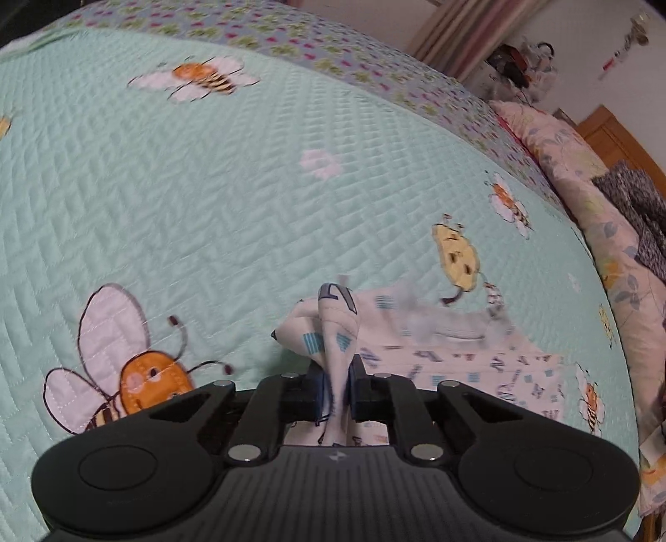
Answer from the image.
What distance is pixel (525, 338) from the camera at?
About 31.4 centimeters
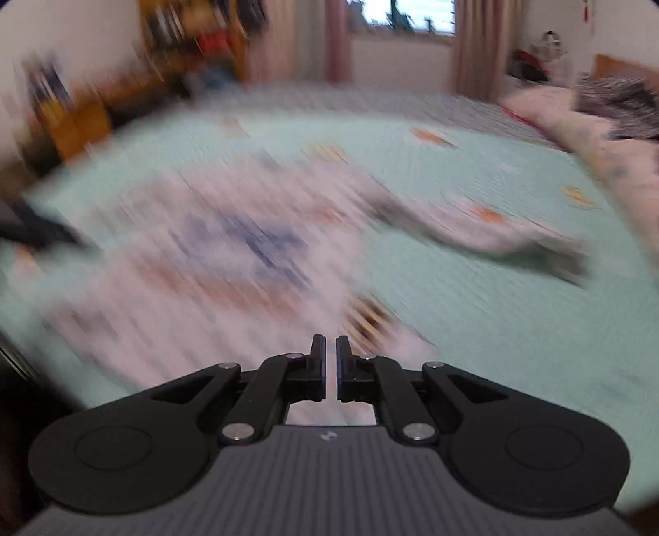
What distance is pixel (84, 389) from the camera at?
About 21.4 centimeters
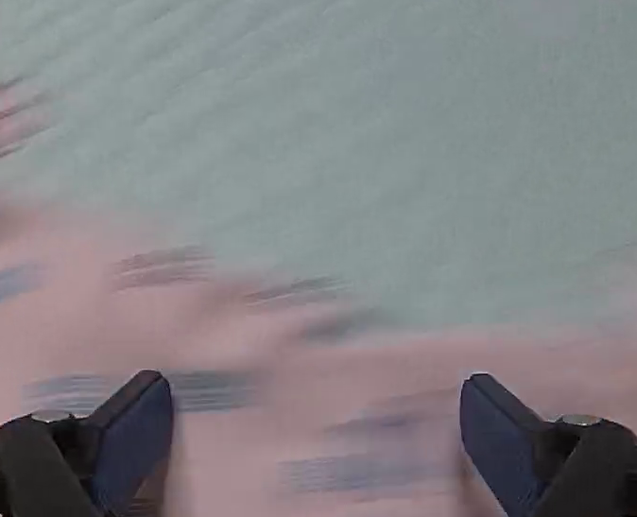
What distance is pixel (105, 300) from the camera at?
About 17.8 centimeters
